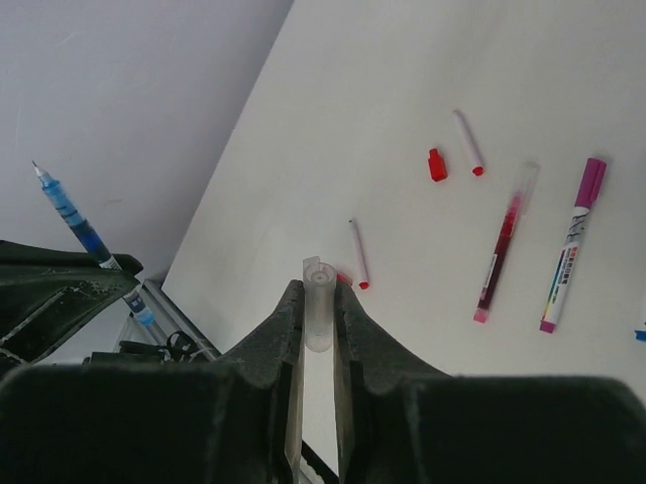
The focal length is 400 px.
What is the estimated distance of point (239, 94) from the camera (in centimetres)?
78.1

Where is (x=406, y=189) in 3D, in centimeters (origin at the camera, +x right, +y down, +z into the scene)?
(8.6, -5.7, 42.3)

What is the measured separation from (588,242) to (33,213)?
744mm

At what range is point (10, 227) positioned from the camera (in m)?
0.610

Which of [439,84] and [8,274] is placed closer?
[8,274]

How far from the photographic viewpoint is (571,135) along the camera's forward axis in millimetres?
327

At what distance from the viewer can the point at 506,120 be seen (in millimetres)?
370

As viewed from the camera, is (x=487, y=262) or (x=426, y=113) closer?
(x=487, y=262)

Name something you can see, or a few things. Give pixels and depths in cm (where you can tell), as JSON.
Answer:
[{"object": "red pen", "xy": [503, 242], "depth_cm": 33.2}, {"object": "magenta pen", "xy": [571, 242], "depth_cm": 29.7}, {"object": "clear pen cap", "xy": [319, 308]}]

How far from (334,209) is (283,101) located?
0.258 m

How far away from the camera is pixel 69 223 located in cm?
21.2

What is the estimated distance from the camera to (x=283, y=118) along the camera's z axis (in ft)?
2.053

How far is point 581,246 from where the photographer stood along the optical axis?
0.296 m

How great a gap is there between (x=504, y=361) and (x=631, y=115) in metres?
0.215

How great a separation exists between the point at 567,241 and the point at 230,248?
456mm

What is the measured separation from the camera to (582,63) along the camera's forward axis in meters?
0.339

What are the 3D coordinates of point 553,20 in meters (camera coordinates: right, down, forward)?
(0.215, -0.210, 0.369)

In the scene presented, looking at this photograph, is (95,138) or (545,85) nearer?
(545,85)
